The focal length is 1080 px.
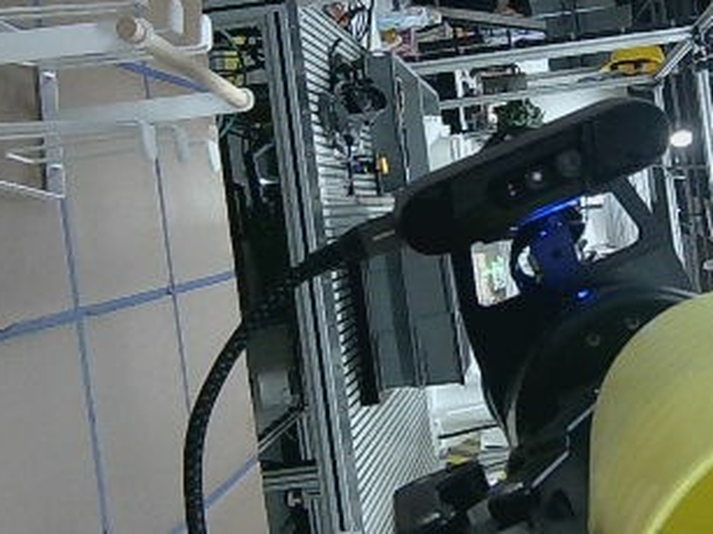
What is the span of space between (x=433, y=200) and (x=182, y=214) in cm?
97.5

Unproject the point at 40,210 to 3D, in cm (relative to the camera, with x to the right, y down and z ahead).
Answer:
(-25.3, -4.7, 92.0)

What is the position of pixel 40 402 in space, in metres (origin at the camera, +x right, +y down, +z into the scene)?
(-0.241, 0.104, 0.887)

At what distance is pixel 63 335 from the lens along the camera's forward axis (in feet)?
3.085

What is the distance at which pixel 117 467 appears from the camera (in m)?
1.015

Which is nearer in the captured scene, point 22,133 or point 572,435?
point 572,435

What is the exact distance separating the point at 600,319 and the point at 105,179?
836 millimetres

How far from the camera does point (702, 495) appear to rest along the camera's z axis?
200 mm

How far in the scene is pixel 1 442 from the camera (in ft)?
2.716

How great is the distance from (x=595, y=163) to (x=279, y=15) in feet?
5.701

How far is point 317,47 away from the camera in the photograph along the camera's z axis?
2.104 meters

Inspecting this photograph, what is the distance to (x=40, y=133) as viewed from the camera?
0.884 metres

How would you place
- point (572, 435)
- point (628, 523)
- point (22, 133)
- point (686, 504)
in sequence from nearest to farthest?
point (628, 523) < point (686, 504) < point (572, 435) < point (22, 133)

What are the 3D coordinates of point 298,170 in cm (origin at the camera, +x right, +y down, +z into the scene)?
(-10.4, -17.7, 199.7)

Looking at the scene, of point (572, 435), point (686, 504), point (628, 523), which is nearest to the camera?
point (628, 523)

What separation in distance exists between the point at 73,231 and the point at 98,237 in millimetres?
49

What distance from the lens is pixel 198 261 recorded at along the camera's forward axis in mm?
1293

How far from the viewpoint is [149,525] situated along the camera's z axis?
107.2cm

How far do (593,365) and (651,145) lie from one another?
6.8 centimetres

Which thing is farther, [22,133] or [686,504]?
[22,133]

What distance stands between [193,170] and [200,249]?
0.096 meters

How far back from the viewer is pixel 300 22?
2.005 meters

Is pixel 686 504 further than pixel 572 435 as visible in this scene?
No
